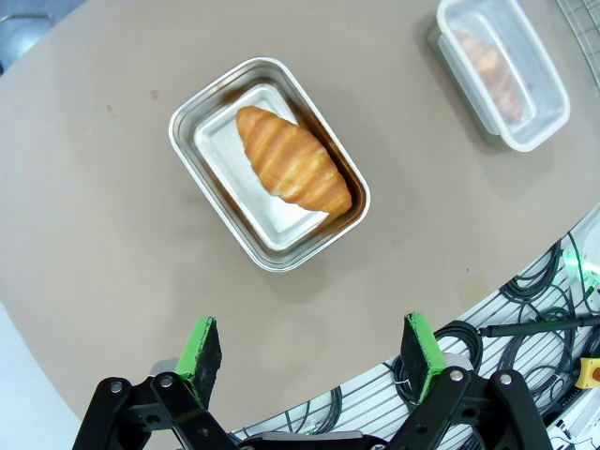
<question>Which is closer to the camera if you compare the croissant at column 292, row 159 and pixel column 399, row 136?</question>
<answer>croissant at column 292, row 159</answer>
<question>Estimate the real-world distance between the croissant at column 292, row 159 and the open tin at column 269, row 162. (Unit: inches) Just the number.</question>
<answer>0.9</answer>
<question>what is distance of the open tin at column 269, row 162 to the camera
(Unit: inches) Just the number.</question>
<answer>12.4</answer>
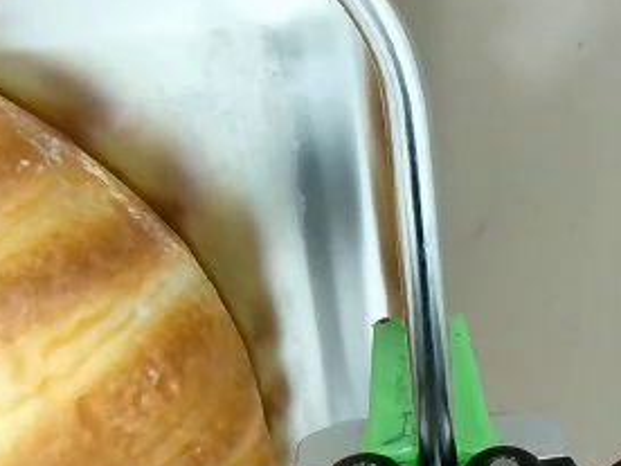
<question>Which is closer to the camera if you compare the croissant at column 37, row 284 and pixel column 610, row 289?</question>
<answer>croissant at column 37, row 284</answer>
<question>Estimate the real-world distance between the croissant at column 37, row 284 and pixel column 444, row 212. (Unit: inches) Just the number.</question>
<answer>3.3</answer>
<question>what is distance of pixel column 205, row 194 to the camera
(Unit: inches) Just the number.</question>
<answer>6.7</answer>
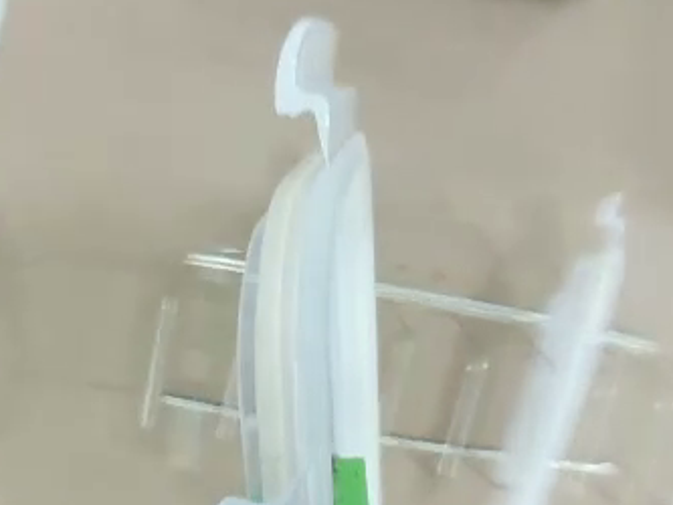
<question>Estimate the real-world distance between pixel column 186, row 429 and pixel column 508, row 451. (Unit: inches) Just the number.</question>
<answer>8.1</answer>
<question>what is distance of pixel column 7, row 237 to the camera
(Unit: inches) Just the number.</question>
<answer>16.1</answer>
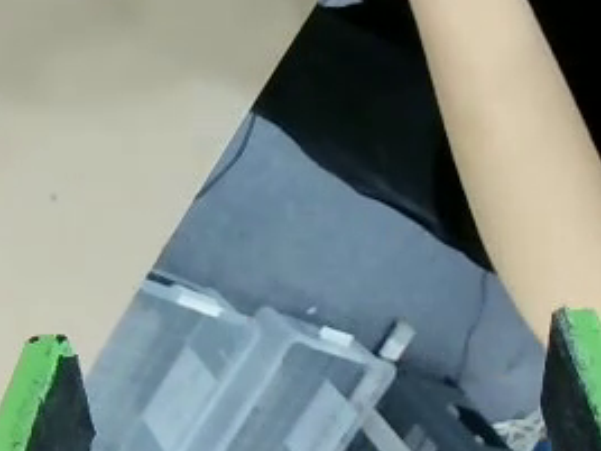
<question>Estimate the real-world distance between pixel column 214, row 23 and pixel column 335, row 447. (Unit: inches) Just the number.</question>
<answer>64.1</answer>
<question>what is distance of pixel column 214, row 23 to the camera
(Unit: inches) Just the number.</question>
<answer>21.0</answer>
